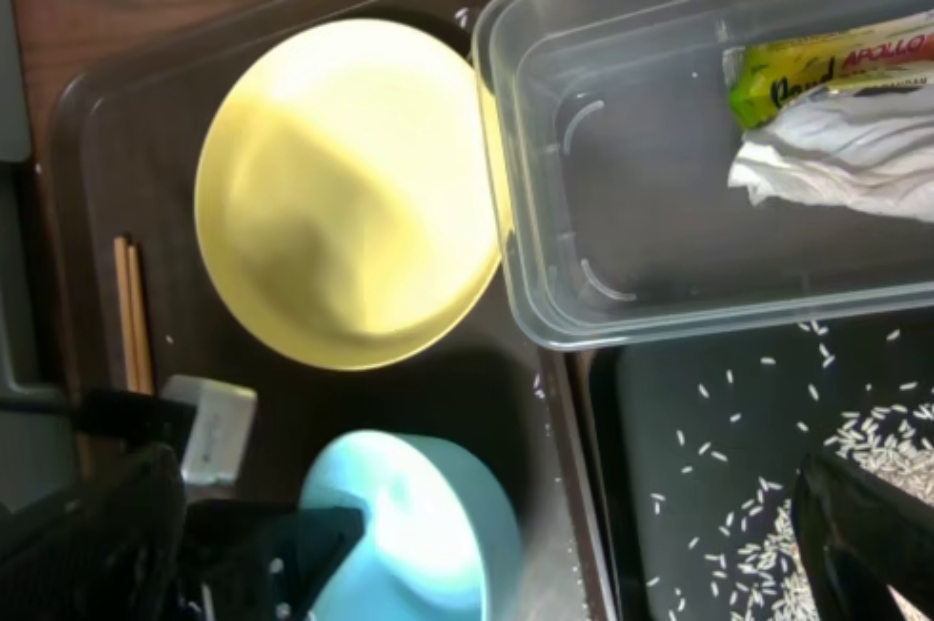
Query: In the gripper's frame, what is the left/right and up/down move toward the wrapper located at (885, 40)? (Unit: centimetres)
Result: right by 17.0 cm / up by 5.4 cm
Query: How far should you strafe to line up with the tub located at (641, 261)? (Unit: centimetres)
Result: right by 7.7 cm
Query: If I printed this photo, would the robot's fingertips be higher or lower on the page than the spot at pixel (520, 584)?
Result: higher
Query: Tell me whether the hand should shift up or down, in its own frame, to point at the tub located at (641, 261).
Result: down
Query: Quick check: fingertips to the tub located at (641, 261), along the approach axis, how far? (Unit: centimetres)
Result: 20.6 cm
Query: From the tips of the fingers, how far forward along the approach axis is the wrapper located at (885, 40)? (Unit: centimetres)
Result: 20.6 cm
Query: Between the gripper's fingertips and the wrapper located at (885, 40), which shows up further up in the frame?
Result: the wrapper located at (885, 40)
